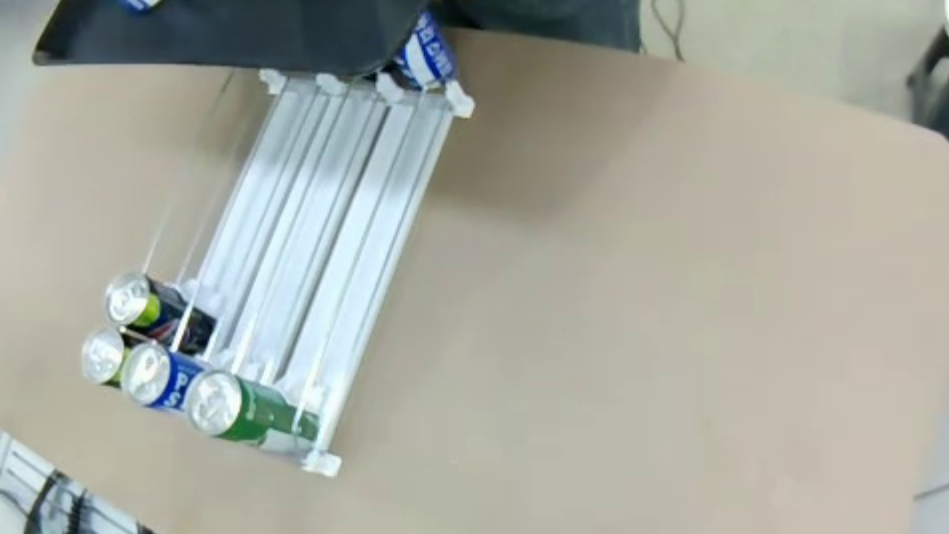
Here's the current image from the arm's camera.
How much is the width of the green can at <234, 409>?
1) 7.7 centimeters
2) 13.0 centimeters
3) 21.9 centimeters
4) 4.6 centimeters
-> 4
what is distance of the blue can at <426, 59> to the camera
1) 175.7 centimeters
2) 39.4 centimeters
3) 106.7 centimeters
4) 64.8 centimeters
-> 4
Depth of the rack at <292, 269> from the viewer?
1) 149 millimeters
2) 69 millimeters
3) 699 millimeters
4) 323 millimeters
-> 3
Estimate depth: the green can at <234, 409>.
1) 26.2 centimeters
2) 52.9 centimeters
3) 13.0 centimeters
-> 2
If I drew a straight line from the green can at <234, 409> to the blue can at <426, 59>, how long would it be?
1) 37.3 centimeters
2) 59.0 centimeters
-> 1
